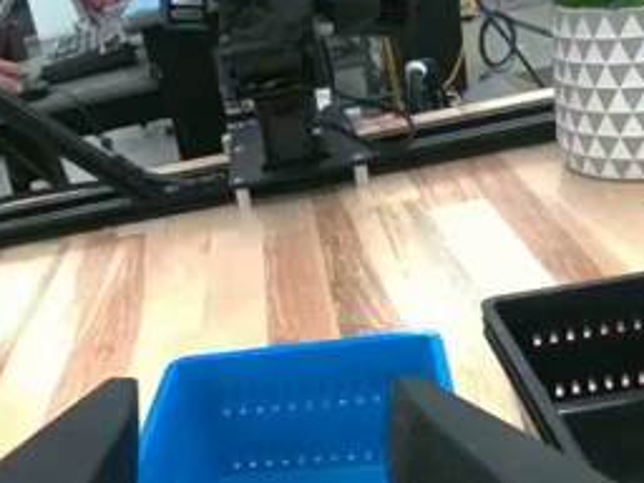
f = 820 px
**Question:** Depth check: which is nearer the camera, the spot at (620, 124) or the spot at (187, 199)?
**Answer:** Looks like the spot at (620, 124).

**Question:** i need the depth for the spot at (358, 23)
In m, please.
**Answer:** Somewhere near 0.612 m.

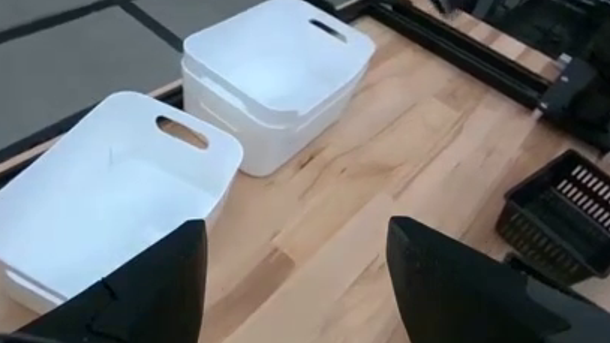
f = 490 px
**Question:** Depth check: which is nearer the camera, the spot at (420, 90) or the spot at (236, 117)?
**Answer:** Looks like the spot at (236, 117).

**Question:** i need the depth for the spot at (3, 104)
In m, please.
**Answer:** Somewhere near 1.621 m.

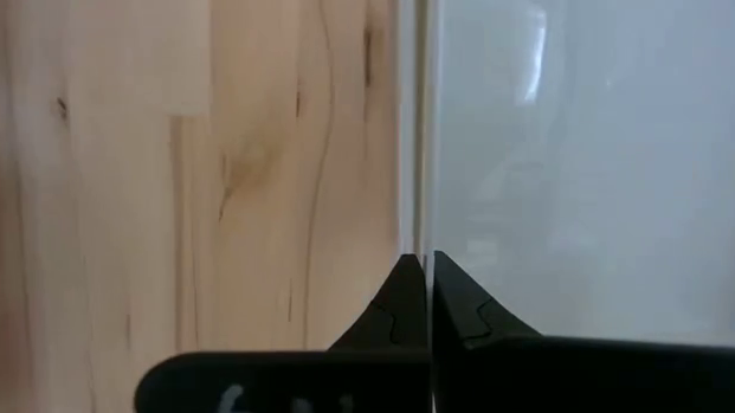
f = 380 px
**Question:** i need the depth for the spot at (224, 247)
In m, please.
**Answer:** Somewhere near 0.204 m.

